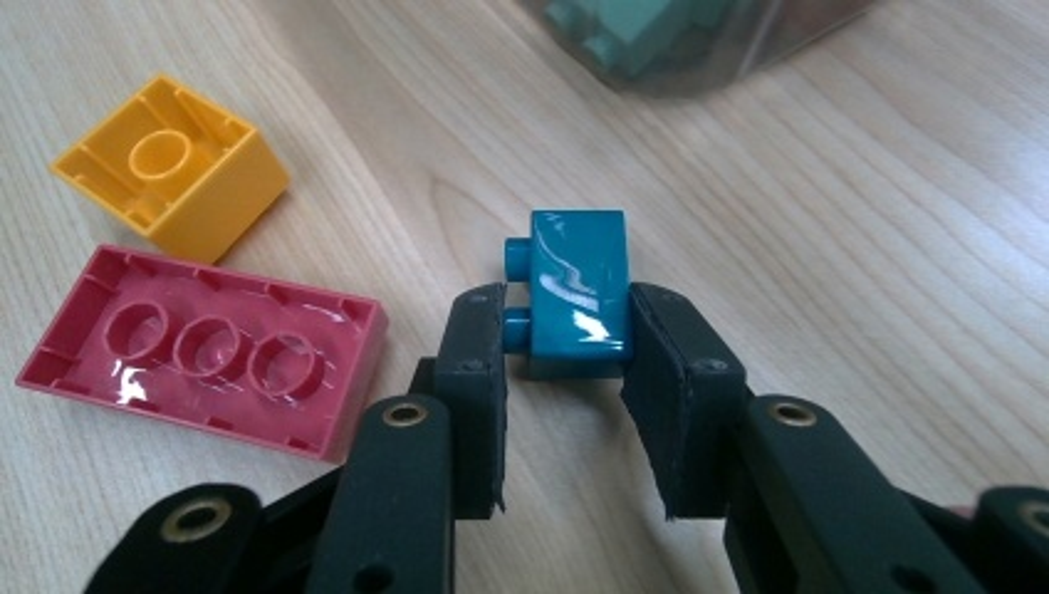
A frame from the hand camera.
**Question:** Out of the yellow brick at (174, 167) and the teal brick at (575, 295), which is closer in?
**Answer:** teal brick

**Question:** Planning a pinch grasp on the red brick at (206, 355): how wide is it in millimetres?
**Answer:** 30

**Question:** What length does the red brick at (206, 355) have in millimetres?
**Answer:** 64

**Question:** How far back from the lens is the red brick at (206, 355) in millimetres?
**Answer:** 108

